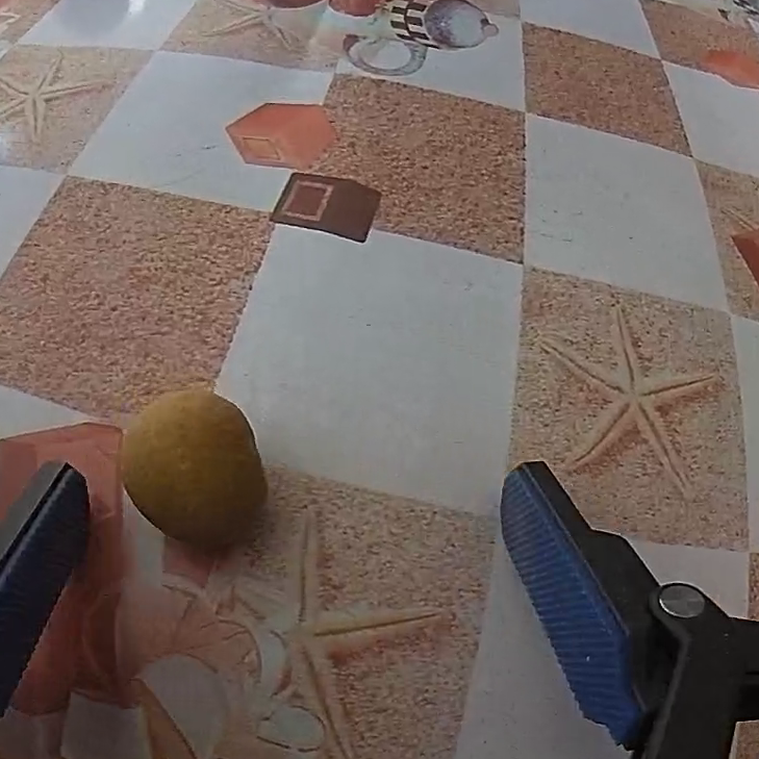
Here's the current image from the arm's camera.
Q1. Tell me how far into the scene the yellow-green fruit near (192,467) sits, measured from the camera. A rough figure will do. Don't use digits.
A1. Ten centimetres.

